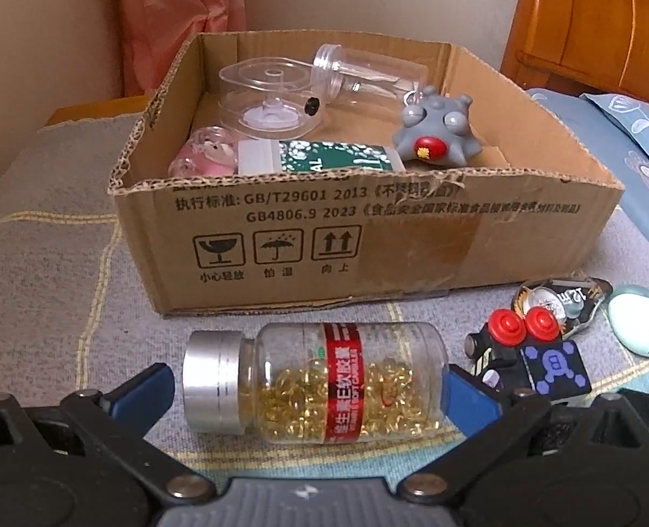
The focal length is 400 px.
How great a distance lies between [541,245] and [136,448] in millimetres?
203

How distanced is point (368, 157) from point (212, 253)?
0.297ft

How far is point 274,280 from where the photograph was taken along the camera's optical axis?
179 mm

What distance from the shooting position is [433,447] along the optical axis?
0.155m

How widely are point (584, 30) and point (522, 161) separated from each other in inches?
34.68

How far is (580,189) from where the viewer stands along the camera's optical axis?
0.167 m

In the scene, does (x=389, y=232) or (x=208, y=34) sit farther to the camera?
(x=208, y=34)

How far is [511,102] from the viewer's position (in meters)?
0.273

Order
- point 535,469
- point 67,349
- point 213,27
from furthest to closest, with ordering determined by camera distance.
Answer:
point 213,27 → point 67,349 → point 535,469

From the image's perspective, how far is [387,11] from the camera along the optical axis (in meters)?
0.884

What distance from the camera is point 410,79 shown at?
11.50 inches

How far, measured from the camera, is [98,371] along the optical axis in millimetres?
161

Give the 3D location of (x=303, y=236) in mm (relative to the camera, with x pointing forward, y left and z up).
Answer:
(162, 8, 11)

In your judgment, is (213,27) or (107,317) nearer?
(107,317)

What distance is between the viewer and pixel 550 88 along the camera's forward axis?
0.863 m

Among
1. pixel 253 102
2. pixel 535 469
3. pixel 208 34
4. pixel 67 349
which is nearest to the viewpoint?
pixel 535 469

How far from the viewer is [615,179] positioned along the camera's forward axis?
0.179 metres

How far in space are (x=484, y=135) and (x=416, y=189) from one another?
0.207m

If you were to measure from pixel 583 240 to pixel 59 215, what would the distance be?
1.070ft

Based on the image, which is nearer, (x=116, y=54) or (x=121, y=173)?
(x=121, y=173)

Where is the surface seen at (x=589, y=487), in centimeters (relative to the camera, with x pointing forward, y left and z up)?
(4.9, -4.5, -3.7)

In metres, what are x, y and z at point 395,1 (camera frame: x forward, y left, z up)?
(0.866, -0.189, 0.671)

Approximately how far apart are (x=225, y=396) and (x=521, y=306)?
16.2cm
